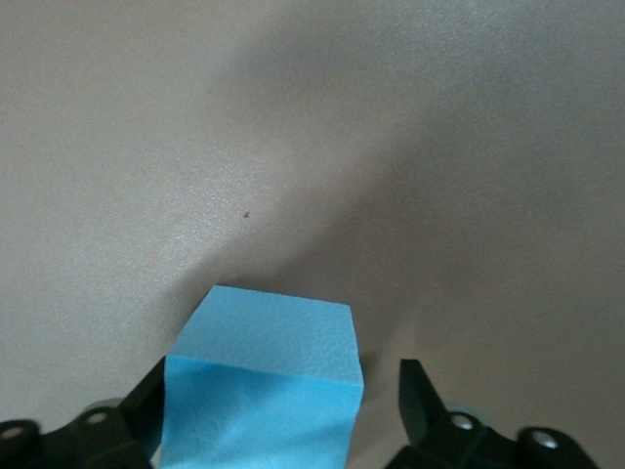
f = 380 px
Prompt: Does the blue block appear closer to the camera than the point at (x=324, y=166) in this picture? Return a boolean.
Response: true

